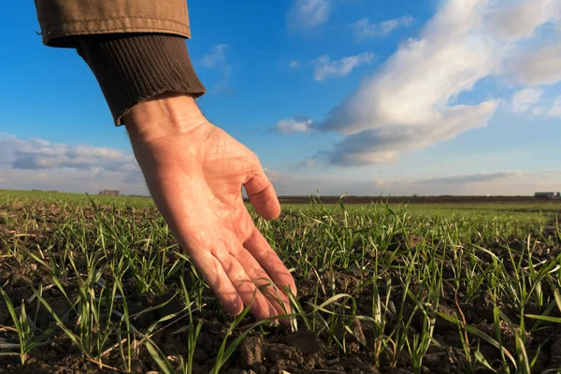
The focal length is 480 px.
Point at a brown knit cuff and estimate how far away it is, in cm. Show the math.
Position in the image: (138, 67)
Edges: (79, 54), (196, 76)
Size in pixels = sqrt((196 - 79)^2 + (76 - 54)^2) = 119 px
Physical size ≈ 9.0 cm
Depth = focal length * physical size / size in pixels = 480 * 9.0 / 119 = 36.3 cm
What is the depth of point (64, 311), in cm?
30.5
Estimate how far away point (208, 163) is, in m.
0.382
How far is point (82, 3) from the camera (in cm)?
34.5
